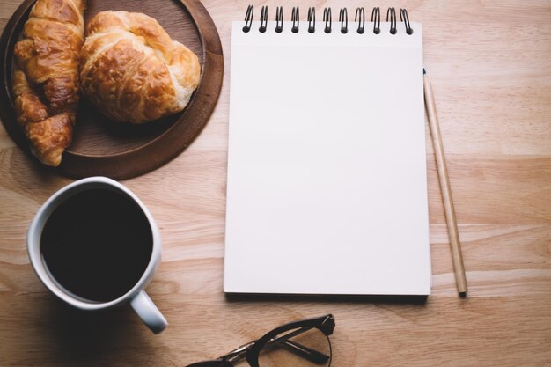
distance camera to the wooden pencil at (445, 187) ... 49 cm.
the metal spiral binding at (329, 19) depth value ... 50 cm.
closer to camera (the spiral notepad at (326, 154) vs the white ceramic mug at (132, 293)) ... The white ceramic mug.
